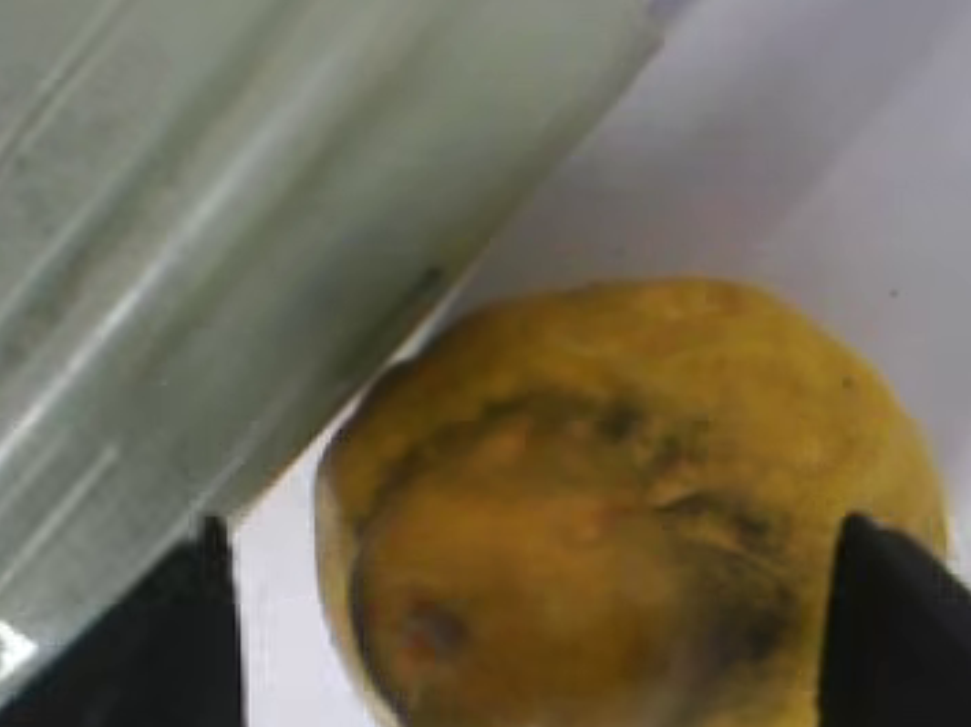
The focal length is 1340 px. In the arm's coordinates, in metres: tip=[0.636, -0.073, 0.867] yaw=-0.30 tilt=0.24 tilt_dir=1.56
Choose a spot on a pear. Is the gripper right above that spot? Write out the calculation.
Pear: at (619, 575)
Going straight down, the gripper lands at: (532, 617)
Offset right in the image ≈ 0.008 m
Offset up in the image ≈ 0.004 m
Image right, in the arm's axes = (cos(yaw), sin(yaw)) = (cos(-0.30), sin(-0.30)) = (0.955, -0.296)
Image up, in the arm's axes = (-sin(yaw), cos(yaw)) = (0.296, 0.955)
Move = offset right × image right + offset up × image up = 0.008 × (0.955, -0.296) + 0.004 × (0.296, 0.955) = (0.009, 0.001) m
Target = tip + move = (0.636, -0.073) + (0.009, 0.001) = (0.645, -0.072) m
Distance to move = √(0.009² + 0.001²) = 0.009 m
Lined up (within 0.02 m)? 0.009 < 0.02, so yes
